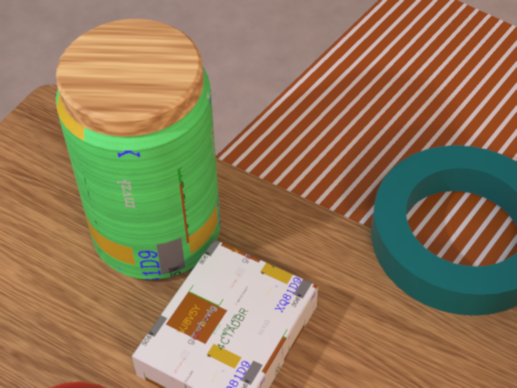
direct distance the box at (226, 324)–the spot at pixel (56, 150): 0.199m
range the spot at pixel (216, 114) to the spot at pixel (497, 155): 1.289m
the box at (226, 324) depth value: 0.514m
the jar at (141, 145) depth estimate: 0.461m
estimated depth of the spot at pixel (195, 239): 0.543m
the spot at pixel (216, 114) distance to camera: 1.849m
